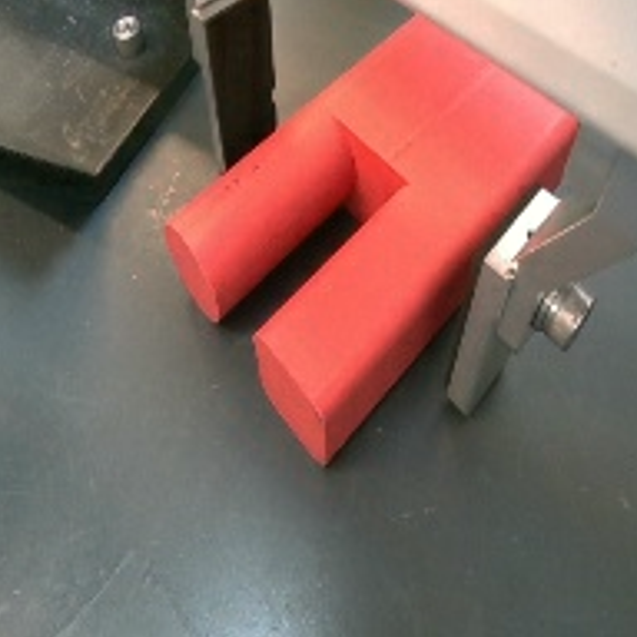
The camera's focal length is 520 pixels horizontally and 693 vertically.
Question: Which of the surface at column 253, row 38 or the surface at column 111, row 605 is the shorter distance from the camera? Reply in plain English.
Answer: The nearer one is the surface at column 111, row 605.

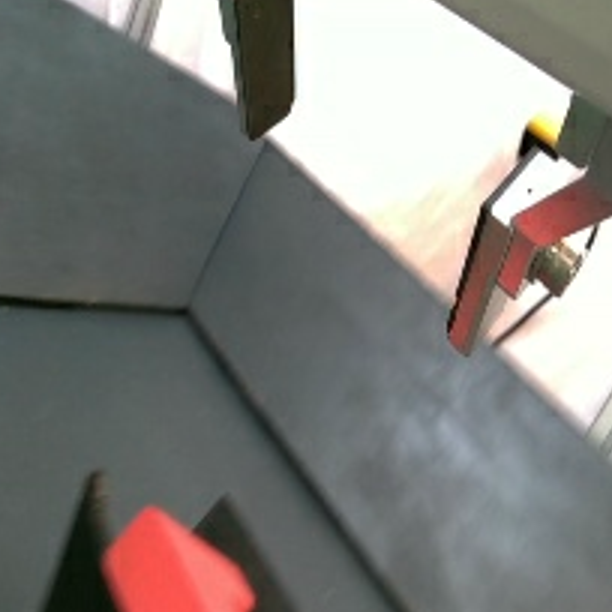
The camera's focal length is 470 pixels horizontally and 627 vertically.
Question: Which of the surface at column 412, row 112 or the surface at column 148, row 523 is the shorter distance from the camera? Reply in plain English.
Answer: The nearer one is the surface at column 148, row 523.

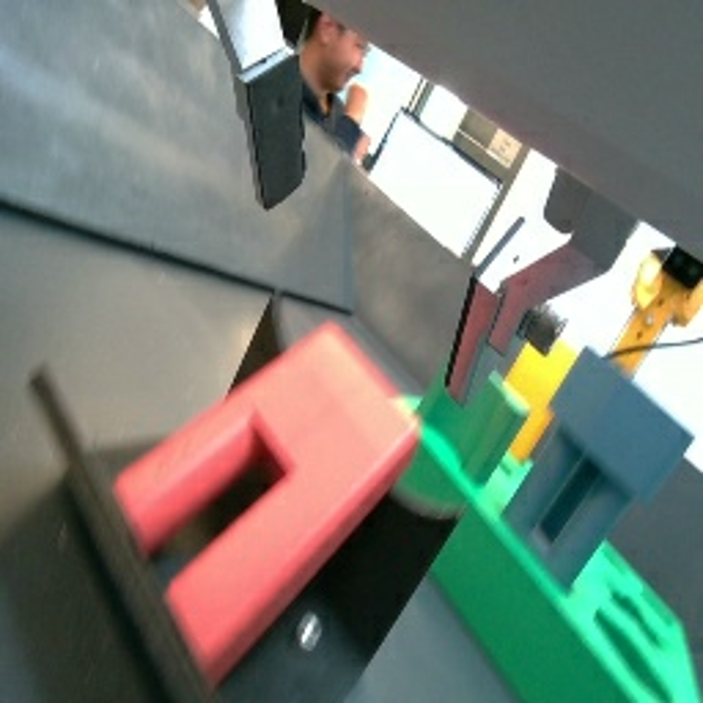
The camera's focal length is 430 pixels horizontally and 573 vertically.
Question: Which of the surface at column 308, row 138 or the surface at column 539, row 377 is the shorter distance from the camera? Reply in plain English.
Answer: The nearer one is the surface at column 539, row 377.

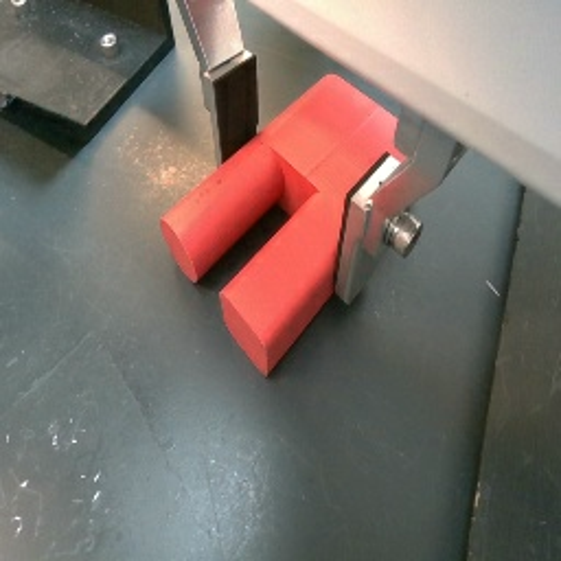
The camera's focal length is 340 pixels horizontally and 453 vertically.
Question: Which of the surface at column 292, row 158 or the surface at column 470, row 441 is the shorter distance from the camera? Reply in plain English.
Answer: The nearer one is the surface at column 470, row 441.

